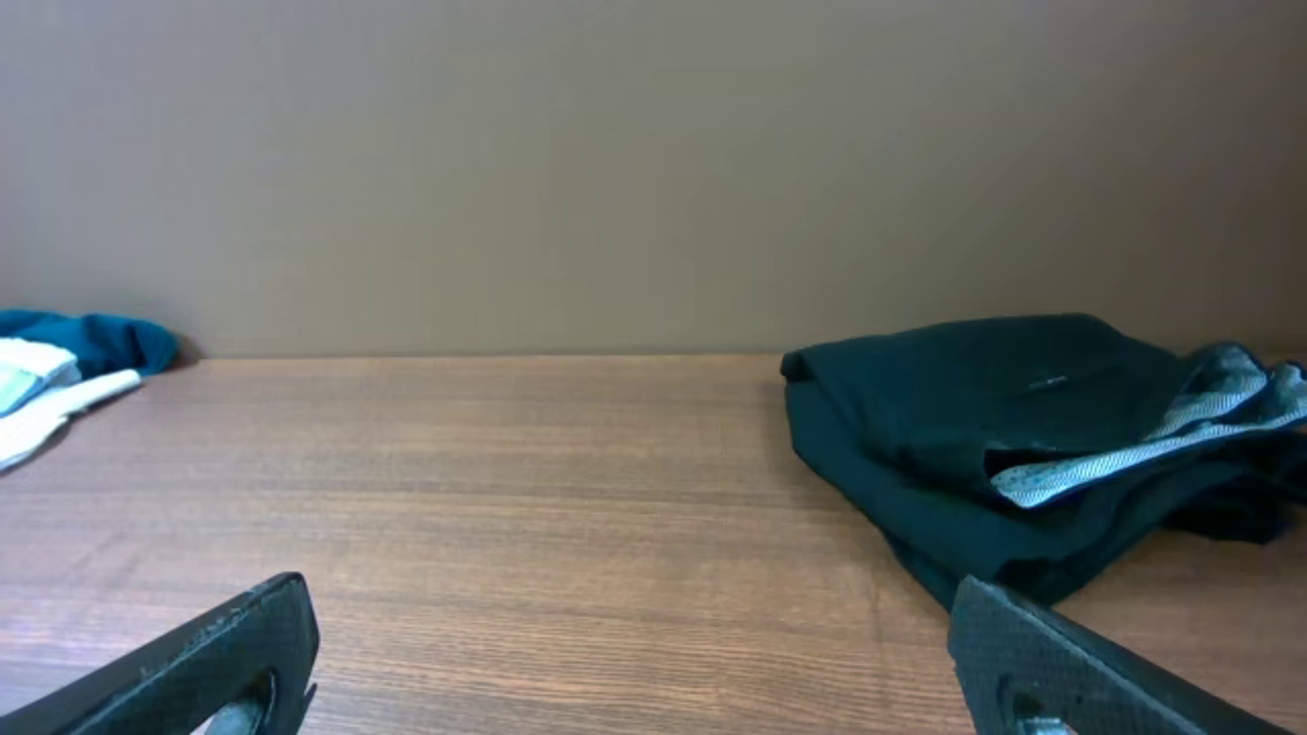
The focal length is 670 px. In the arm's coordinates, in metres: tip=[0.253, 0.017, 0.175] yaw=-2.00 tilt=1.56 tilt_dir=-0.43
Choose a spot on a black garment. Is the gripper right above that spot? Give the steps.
Black garment: pixel (936, 405)
Where the gripper would land: below the picture
Error right in the picture ≈ 0.177 m
Error up in the picture ≈ 0.310 m
Picture right, in the arm's axes = (cos(yaw), sin(yaw)) = (cos(-2.00), sin(-2.00)) = (-0.416, -0.909)
Picture up, in the arm's axes = (-sin(yaw), cos(yaw)) = (0.909, -0.416)
Move = error right × picture right + error up × picture up = 0.177 × (-0.416, -0.909) + 0.310 × (0.909, -0.416) = (0.208, -0.290) m
Target = tip + move = (0.253, 0.017) + (0.208, -0.290) = (0.461, -0.273) m
Length of the move = √(0.208² + (-0.290)²) = 0.357 m
Lined up (within 0.02 m)? 0.357 ≥ 0.02, so no
